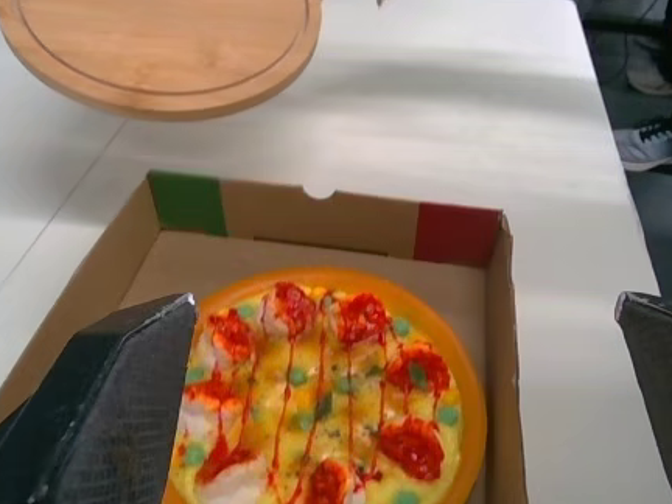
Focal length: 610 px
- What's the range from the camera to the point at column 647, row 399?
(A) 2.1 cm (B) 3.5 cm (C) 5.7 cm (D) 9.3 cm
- D
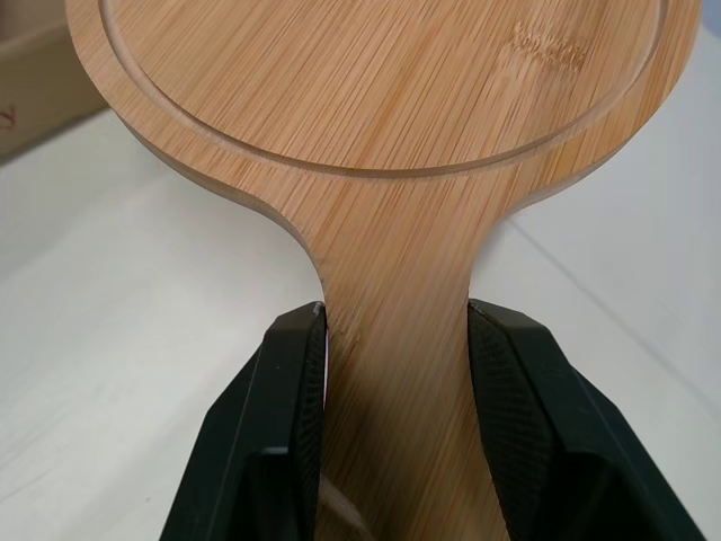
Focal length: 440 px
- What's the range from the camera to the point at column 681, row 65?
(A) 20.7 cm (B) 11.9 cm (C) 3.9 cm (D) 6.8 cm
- B
